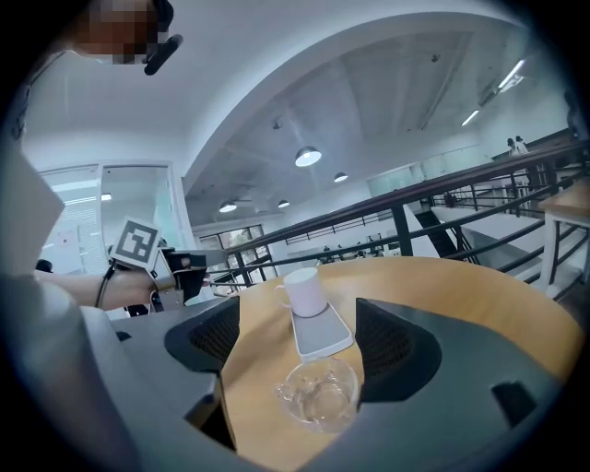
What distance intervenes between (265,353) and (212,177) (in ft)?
15.48

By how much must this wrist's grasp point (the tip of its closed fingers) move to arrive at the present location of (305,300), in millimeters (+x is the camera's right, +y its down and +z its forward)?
(28, 85, 165)

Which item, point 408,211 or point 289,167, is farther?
point 289,167

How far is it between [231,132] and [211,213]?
3896 mm

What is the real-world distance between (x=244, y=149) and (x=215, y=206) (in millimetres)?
2303

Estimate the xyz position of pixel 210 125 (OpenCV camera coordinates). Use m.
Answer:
(-0.890, -1.130, 1.112)

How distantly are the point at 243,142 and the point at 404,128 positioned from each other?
5.53m

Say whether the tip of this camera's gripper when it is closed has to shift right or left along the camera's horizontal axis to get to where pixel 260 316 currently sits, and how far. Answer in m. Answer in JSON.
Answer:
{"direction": "left", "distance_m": 0.094}

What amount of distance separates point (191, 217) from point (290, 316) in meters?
4.87

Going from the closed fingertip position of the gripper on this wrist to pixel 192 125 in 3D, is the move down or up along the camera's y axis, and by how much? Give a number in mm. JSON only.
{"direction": "up", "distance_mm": 1572}

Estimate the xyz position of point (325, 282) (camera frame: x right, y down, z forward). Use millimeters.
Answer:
(107, 173, 466)

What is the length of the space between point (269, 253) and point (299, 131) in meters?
5.79

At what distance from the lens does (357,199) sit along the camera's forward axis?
17.965 ft

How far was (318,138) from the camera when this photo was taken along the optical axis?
11.978 feet

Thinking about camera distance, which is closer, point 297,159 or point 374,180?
point 297,159

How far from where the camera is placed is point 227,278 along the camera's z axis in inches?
194.68

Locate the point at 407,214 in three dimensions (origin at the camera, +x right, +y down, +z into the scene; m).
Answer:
(3.404, -0.573, 3.525)

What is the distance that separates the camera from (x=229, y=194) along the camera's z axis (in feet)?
15.65

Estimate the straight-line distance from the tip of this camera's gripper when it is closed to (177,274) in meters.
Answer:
0.21

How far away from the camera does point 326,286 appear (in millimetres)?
436

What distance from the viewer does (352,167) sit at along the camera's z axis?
5218mm

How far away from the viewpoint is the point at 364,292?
32.2 cm

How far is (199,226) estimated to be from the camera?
13.020ft

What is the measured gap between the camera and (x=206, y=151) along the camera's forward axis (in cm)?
129.3

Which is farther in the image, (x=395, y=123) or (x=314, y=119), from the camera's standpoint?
(x=395, y=123)

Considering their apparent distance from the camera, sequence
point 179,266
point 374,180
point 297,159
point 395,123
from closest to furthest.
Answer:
point 179,266 < point 297,159 < point 395,123 < point 374,180

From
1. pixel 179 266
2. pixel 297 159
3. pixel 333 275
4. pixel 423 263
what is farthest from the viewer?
pixel 297 159
